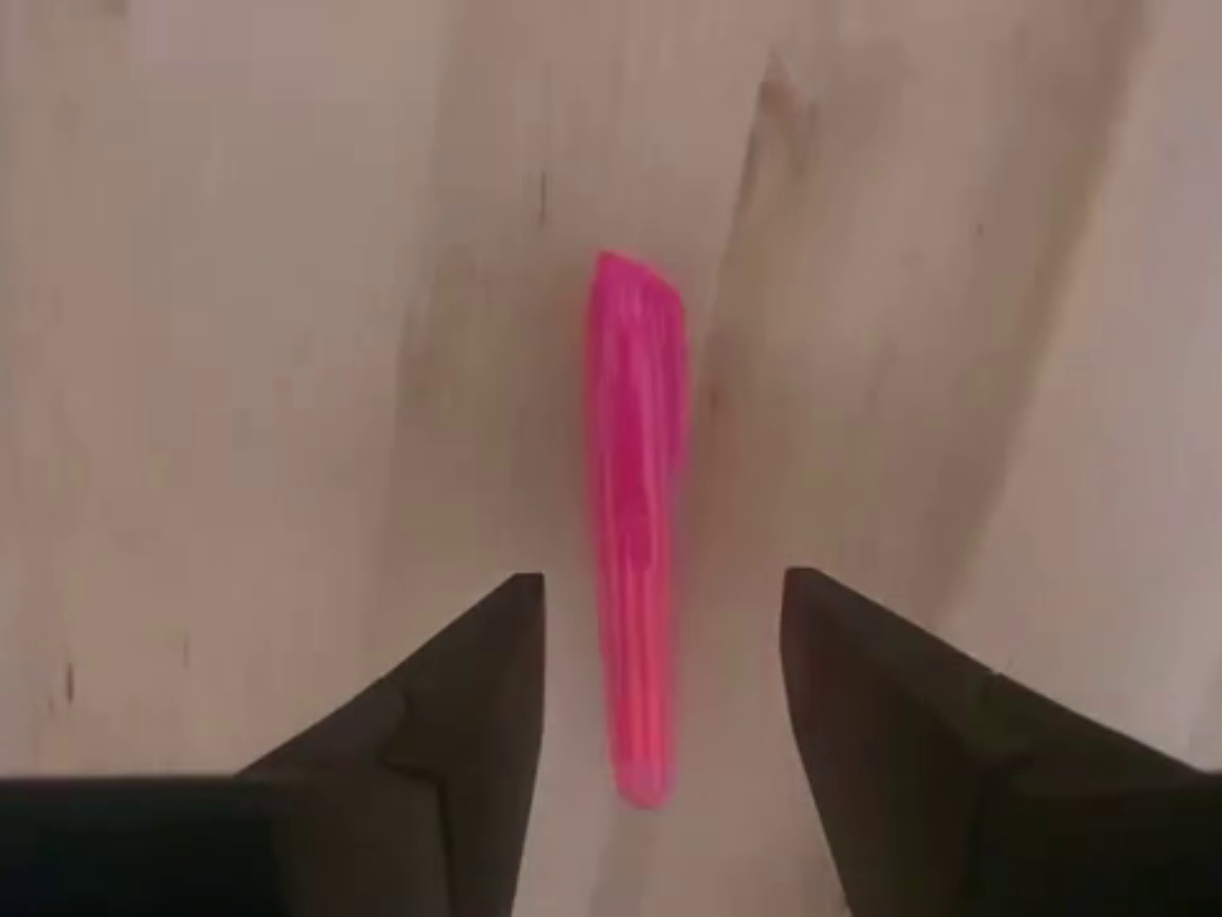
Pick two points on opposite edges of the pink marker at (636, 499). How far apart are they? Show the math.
Real size ~ 9.0 cm
Endpoints: (636, 261), (636, 803)
Size in the image = 803 - 261 = 542 px
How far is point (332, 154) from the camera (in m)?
0.12
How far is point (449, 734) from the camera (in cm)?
6.2
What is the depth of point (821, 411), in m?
0.13
